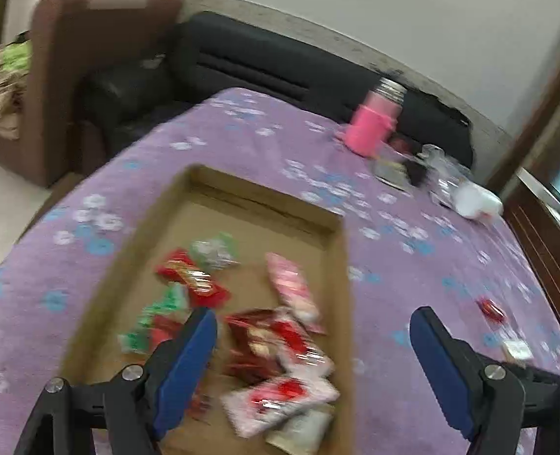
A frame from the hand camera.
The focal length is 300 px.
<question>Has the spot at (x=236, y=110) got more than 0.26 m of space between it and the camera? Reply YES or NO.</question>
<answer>YES</answer>
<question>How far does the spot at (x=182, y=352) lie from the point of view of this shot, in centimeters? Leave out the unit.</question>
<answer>8.6</answer>
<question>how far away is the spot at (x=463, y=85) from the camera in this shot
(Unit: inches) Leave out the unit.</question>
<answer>57.5</answer>
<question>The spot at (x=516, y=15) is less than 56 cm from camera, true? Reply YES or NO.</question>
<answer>NO</answer>
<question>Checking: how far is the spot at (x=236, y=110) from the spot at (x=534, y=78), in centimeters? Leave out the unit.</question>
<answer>201.3</answer>
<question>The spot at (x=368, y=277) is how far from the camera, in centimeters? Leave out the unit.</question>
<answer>36.5</answer>
